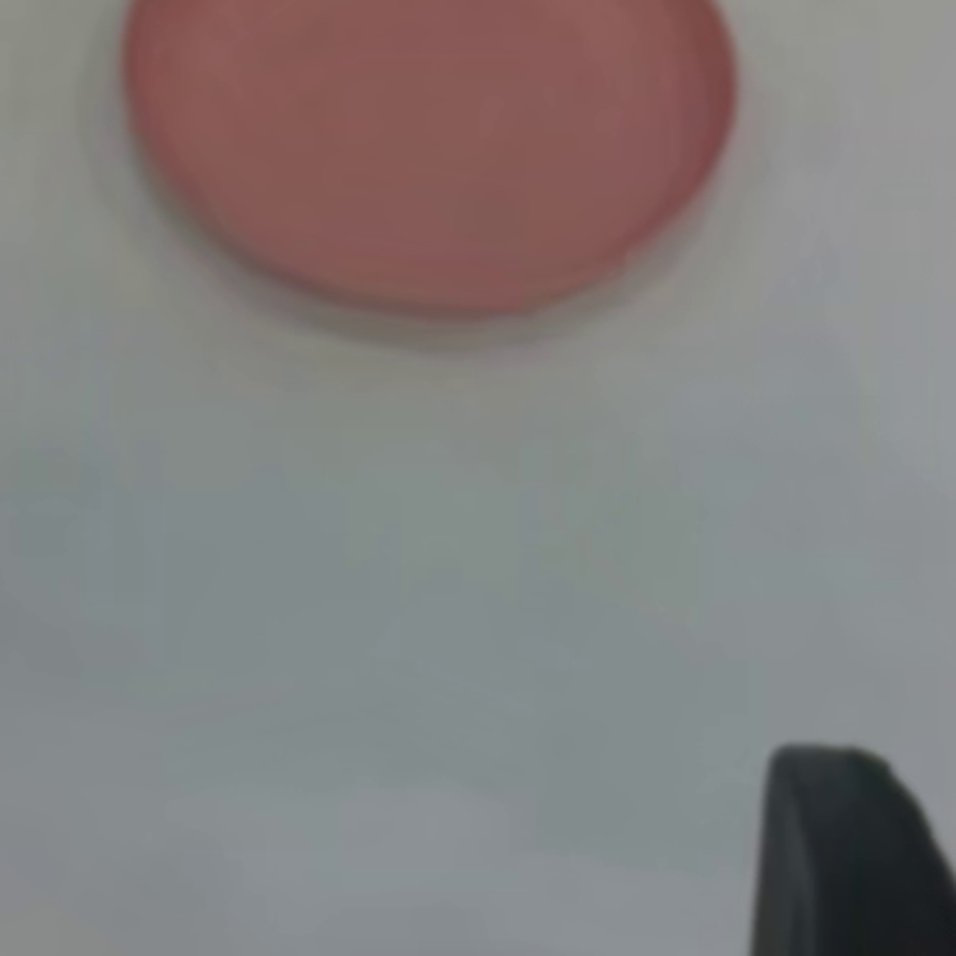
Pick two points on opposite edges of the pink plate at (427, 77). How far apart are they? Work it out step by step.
Physical span: about 20.3 cm
Edge pixels: (124, 58), (734, 98)
Apparent span = sqrt((734 - 124)^2 + (98 - 58)^2) = 611 px
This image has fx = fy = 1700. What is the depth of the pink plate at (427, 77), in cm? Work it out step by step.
Distance from the camera = focal length * physical span / apparent span = 1700 * 20.3 / 611 = 56.5 cm
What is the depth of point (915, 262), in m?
0.550
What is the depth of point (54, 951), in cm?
42.1
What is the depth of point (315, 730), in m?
0.455
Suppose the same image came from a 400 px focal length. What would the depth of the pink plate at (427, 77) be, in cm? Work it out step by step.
Distance from the camera = focal length * physical span / apparent span = 400 * 20.3 / 611 = 13.3 cm
